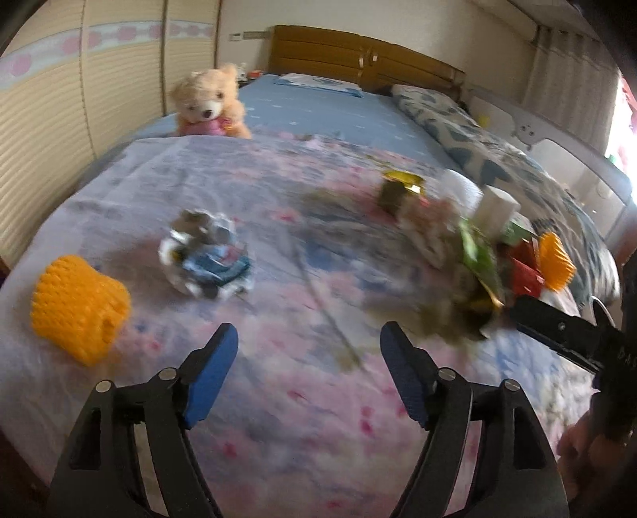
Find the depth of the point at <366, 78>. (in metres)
1.665 metres.
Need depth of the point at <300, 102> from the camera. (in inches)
40.9 inches.
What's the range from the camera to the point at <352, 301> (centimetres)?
18.6 centimetres.
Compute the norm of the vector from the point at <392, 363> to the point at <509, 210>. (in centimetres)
25.4 centimetres.
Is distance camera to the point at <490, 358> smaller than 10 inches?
Yep.
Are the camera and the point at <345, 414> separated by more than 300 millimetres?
Nope.
